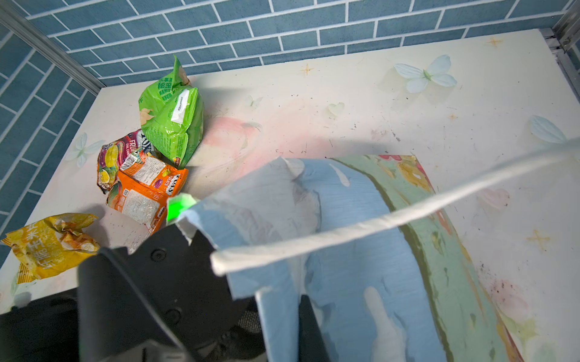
sensor-to-point (502, 154) distance (cm) ... 33
sensor-to-point (477, 49) distance (cm) ... 41
sensor-to-point (389, 98) distance (cm) ... 41
sensor-to-point (60, 70) distance (cm) ... 57
sensor-to-point (519, 57) distance (cm) ... 39
sensor-to-point (170, 107) distance (cm) ... 39
depth at point (162, 66) (cm) ... 58
